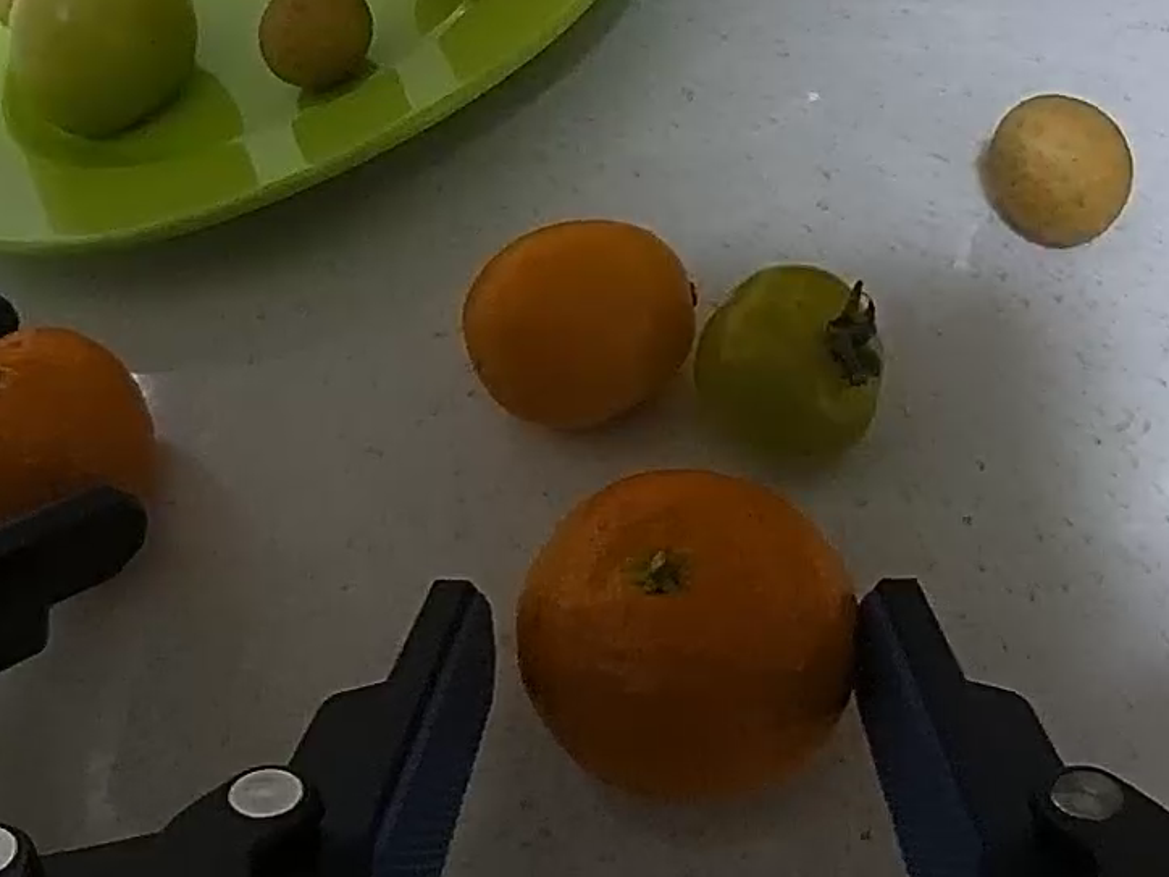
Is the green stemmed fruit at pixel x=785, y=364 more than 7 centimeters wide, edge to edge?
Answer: no
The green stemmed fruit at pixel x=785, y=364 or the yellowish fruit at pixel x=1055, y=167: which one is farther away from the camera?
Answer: yellowish fruit
